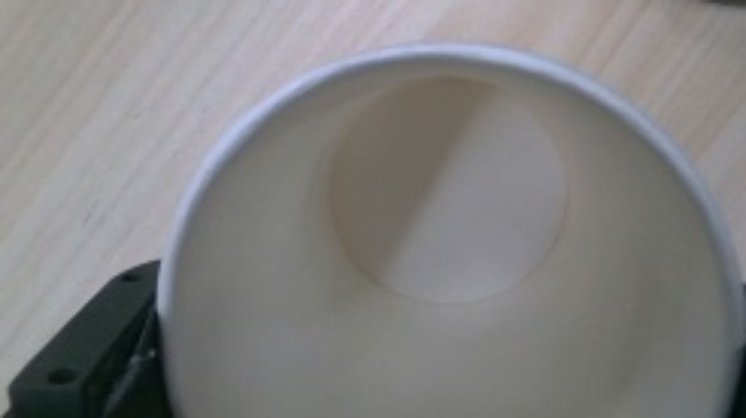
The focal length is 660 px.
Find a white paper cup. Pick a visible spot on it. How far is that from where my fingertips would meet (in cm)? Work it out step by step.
Where the fingertips would meet: at (408, 298), depth ≈ 11.4 cm
White paper cup: at (453, 295), depth ≈ 14.0 cm
Ahead = object depth - fingertip depth = 14.0 - 11.4 = 2.6 cm
Right of the fingertips ≈ 1.2 cm
Down from the fingertips ≈ 0.1 cm
Straight-line distance = √(ahead² + right² + down²) = √(2.6² + 1.2² + 0.1²) = 2.9 cm
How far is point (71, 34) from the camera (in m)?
0.17
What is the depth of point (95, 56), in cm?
16.5
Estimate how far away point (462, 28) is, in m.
0.16
